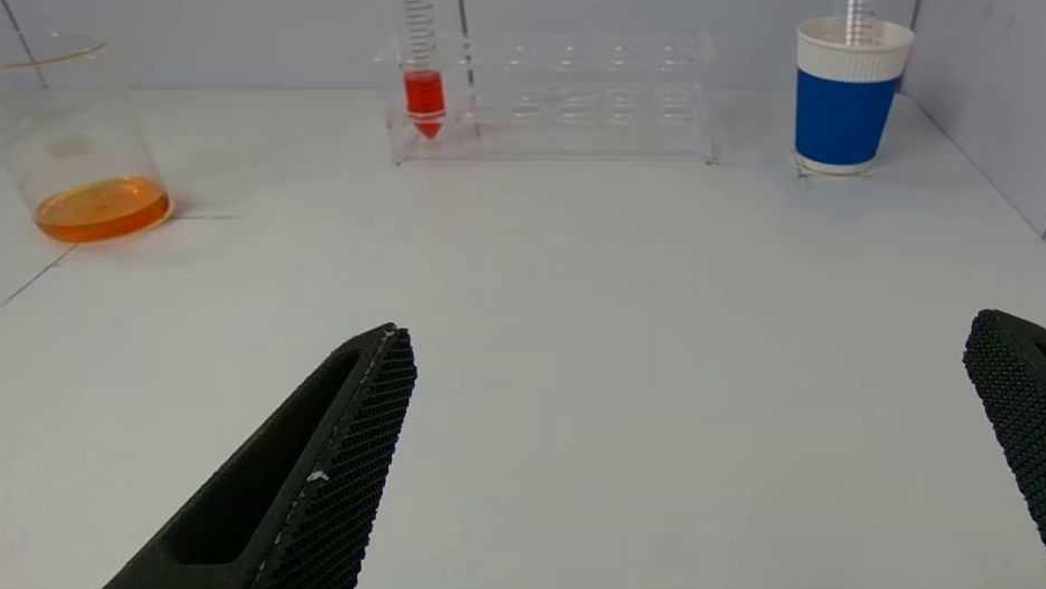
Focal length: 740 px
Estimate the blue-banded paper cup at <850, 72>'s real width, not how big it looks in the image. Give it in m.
That'd be about 0.064 metres.
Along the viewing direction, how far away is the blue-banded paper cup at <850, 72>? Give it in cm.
Approximately 47.5 centimetres.
